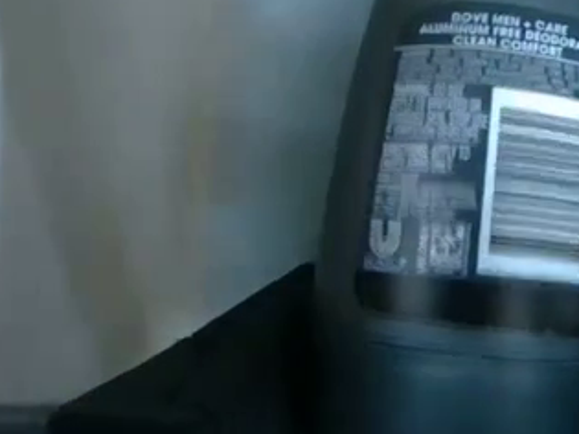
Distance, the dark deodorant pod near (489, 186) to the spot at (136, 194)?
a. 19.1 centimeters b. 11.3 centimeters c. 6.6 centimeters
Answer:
c
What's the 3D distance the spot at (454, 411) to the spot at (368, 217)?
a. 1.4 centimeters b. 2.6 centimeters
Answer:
b
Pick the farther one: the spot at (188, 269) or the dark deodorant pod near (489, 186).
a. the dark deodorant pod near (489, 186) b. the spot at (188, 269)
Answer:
b
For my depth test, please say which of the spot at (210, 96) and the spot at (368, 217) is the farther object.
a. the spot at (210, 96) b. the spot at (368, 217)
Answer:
a
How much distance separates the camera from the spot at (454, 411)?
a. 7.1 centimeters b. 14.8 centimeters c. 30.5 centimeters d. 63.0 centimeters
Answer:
a
